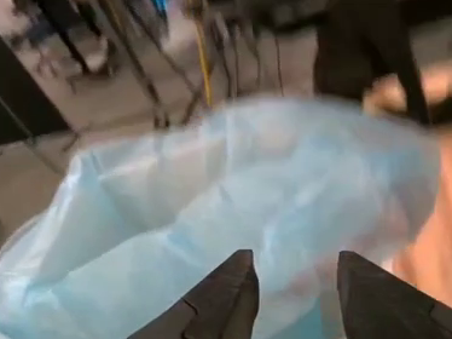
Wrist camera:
side offset from the fingertips to the liner at (226, 211) (cm):
left: 2.8
TCP approach distance the liner at (226, 211) (cm):
6.7
